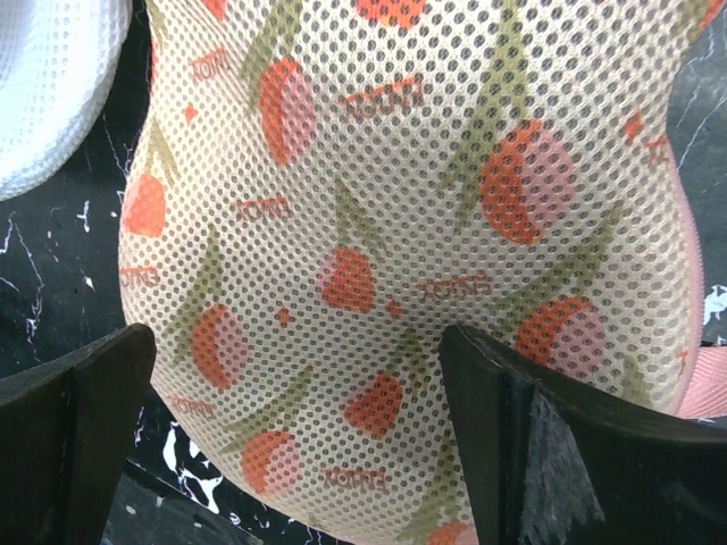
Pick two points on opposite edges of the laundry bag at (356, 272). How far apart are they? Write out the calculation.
True span ≈ 17.4 cm
Opposite edges: (119, 272), (701, 272)
Span in pixels = 701 − 119 = 582 px
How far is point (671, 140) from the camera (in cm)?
13.5
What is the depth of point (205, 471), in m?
0.249
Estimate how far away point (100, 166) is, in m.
0.229
